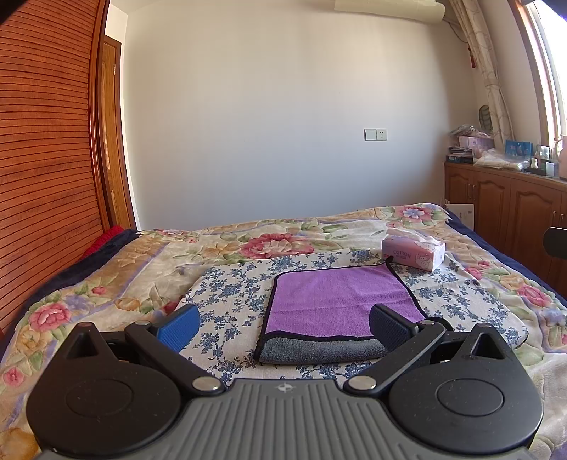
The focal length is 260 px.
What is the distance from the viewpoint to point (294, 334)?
376mm

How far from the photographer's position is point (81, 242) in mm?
780

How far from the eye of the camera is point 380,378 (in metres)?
0.062

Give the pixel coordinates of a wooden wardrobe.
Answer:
(46, 159)

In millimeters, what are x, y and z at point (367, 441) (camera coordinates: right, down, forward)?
(16, 39, 40)

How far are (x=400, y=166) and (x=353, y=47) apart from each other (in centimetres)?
99.5

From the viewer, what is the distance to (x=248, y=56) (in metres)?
1.557

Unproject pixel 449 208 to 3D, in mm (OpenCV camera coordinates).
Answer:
(1160, -259, 1609)

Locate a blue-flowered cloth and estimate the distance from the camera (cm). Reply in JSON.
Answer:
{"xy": [234, 301], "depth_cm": 55.2}

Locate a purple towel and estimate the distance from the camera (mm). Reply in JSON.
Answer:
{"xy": [337, 301], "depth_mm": 502}

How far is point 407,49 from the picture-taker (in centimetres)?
147.7

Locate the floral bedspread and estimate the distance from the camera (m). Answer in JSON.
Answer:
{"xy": [106, 283], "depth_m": 0.645}

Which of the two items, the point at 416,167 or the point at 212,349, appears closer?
the point at 212,349

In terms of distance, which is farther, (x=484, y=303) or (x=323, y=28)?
(x=323, y=28)

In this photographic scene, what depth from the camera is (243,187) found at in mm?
1884

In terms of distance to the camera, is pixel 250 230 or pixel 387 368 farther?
pixel 250 230

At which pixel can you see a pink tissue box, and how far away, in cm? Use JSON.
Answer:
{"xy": [413, 253], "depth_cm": 60.3}

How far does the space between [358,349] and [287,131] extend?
1697mm

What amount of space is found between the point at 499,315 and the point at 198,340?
55.6 cm

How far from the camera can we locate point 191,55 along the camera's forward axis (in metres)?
1.533

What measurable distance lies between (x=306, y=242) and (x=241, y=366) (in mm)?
624

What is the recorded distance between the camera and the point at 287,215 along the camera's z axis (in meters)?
1.946
